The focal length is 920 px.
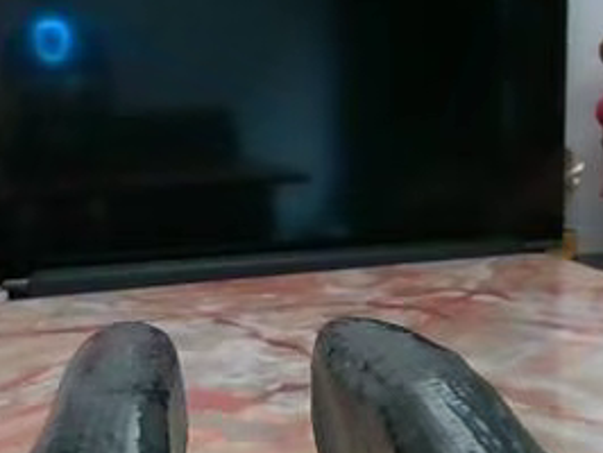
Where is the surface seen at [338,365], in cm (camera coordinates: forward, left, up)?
(8.9, -0.3, -1.4)

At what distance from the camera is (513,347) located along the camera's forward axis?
0.686 m

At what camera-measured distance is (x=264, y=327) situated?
2.500ft

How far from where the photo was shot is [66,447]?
0.230 feet

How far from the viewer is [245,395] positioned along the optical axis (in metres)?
0.598

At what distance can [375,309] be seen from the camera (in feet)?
2.649

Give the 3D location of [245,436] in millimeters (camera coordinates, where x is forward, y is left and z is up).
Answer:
(528, 33, -123)

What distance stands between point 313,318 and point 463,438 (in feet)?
2.360

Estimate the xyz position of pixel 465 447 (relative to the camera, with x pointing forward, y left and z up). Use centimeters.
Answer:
(7.1, -1.2, -1.7)

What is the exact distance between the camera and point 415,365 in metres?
0.082

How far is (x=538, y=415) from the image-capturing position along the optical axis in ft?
1.808

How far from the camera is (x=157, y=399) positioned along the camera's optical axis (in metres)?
0.080

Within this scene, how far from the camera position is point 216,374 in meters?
0.643
